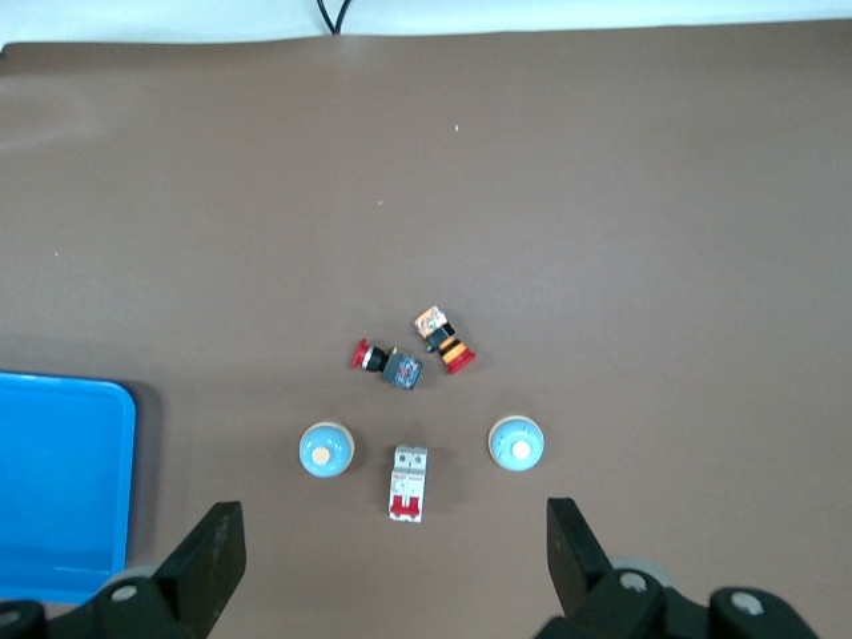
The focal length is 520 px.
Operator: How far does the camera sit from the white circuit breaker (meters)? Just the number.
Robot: 0.576
